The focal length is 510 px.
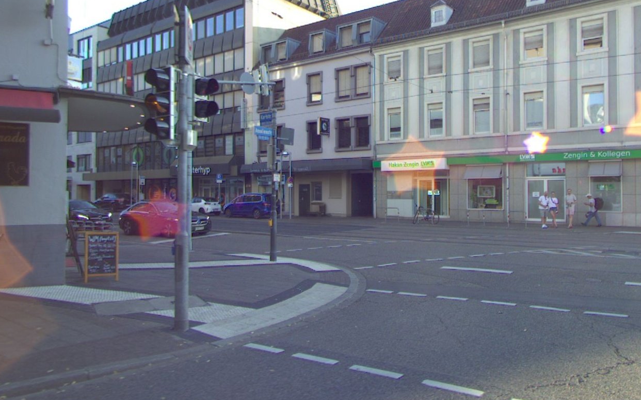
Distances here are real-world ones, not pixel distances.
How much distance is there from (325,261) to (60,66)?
6.65 m

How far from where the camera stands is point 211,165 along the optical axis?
41699 mm

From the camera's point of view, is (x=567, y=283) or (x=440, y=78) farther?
(x=440, y=78)

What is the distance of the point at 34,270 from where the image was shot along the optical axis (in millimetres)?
8362

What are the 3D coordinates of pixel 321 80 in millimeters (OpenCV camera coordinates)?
(101, -8380, 36594)

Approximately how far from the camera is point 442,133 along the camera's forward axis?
3111cm

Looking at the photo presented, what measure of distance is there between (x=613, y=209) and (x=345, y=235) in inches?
638

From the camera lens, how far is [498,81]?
29035 millimetres

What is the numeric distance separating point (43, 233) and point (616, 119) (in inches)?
1037

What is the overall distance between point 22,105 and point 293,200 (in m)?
32.9

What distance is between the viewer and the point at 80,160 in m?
58.2

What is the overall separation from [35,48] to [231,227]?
1325cm

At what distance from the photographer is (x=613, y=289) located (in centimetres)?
813

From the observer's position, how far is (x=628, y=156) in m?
25.3

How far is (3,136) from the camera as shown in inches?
317

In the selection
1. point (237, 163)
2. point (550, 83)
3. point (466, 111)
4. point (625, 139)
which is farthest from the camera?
point (237, 163)

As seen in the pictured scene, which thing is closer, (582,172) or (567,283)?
(567,283)

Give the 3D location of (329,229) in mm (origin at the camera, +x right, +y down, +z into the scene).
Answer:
(358, 1106, 19953)

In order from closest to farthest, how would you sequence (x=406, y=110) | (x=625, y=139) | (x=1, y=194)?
(x=1, y=194) → (x=625, y=139) → (x=406, y=110)

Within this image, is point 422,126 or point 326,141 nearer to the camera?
point 422,126

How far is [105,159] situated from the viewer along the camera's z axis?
56338mm

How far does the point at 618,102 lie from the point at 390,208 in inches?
550

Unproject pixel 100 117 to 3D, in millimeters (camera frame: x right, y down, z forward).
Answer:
(-5125, -1842, 11723)
